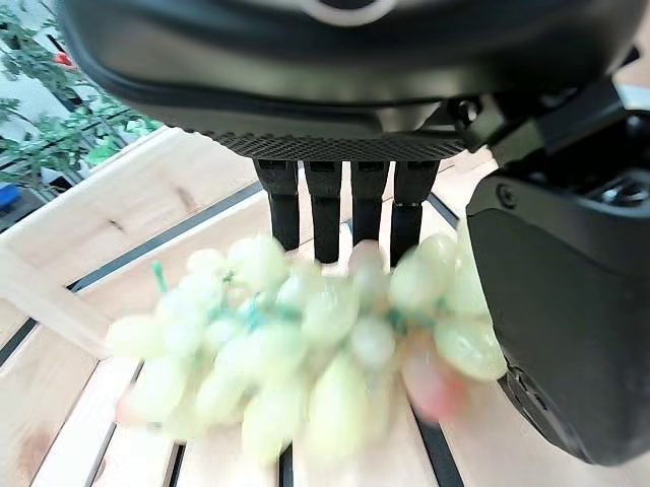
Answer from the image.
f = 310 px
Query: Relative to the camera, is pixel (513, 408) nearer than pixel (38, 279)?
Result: Yes.
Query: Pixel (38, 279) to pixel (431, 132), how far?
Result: It's about 34.0 centimeters.
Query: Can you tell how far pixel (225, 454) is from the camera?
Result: Somewhere near 15.2 centimeters.
